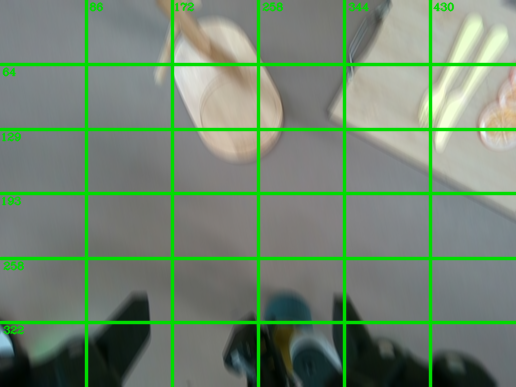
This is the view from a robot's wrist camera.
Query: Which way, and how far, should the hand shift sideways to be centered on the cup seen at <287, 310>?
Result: right by 0.049 m
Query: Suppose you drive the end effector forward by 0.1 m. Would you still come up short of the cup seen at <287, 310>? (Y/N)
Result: Y
